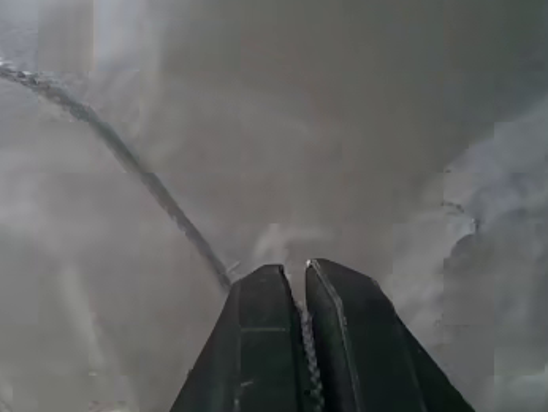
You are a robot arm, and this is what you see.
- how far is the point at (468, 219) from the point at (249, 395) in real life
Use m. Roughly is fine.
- 0.06 m
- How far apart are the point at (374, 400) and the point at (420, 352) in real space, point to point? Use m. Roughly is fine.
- 0.01 m
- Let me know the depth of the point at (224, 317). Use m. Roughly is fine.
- 0.08 m
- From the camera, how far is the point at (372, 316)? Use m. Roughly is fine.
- 0.07 m
